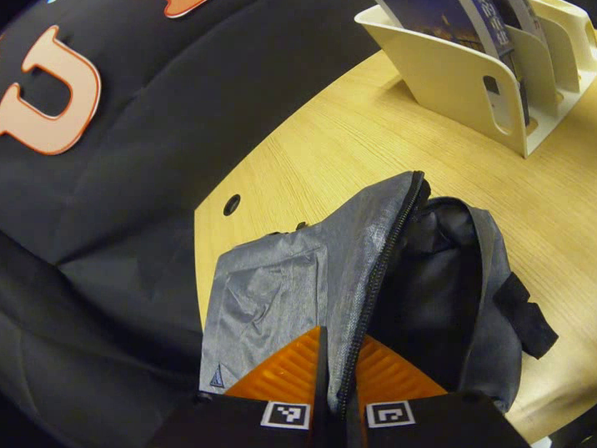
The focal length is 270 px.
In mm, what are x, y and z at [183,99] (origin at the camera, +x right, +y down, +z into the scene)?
(-263, -308, 493)

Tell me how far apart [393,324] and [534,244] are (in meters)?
0.16

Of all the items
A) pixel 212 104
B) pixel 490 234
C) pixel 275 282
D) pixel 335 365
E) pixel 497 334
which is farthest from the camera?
pixel 212 104

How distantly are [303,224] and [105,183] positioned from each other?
0.55 m

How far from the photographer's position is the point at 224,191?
0.65 metres

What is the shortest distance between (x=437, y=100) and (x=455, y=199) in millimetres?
211

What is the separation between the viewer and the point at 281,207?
0.44 meters

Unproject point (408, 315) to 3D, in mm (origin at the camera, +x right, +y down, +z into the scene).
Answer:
(90, 87, 196)

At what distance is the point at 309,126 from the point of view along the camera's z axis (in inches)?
21.02

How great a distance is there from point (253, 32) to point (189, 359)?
985 mm

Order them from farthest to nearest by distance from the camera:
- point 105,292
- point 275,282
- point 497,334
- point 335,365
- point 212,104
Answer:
point 105,292
point 212,104
point 275,282
point 497,334
point 335,365

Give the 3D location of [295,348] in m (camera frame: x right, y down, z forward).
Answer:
(-0.003, 0.065, 0.112)

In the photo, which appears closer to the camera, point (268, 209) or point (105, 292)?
point (268, 209)

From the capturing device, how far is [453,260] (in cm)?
19.1

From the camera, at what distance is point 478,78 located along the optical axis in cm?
17.6

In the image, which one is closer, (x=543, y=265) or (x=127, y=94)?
(x=543, y=265)

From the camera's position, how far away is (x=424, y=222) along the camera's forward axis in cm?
20.9

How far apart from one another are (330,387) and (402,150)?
1.116 feet

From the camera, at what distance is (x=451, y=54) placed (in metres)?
0.18

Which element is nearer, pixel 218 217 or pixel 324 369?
pixel 324 369

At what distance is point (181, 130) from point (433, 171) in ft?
1.78

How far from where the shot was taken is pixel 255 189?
539mm

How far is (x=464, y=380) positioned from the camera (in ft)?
0.44
